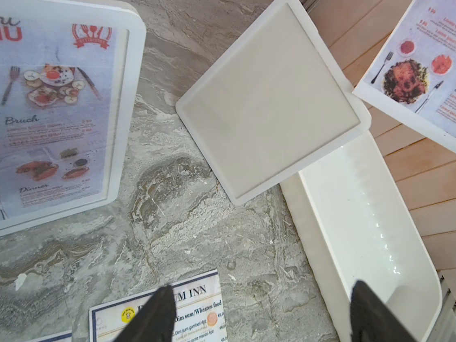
The white menu holder near (270, 110) sideways from the fingers: how far, in inches? Reply in plain English.
Close to 0.4 inches to the right.
Forward gap along the tool axis between gripper tips and the white menu holder near (270, 110), in inches? Reply in plain English.
9.5 inches or so.
